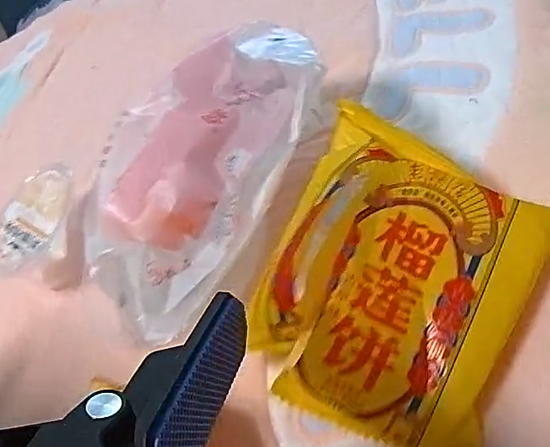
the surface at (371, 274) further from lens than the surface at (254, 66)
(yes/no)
No.
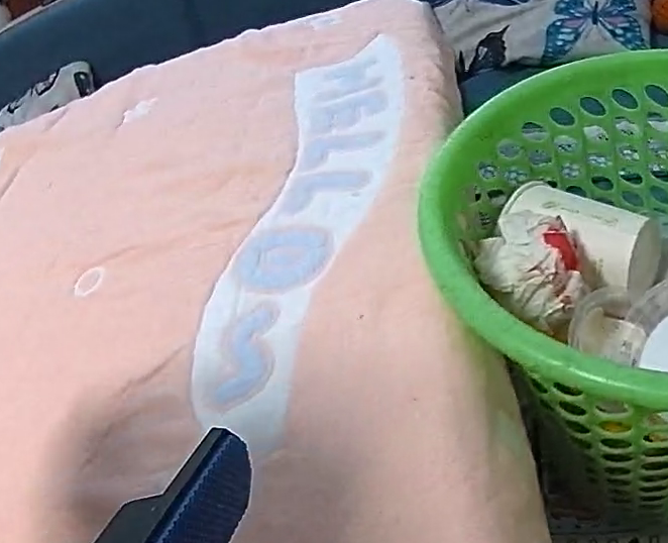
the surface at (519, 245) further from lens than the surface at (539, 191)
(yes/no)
No.
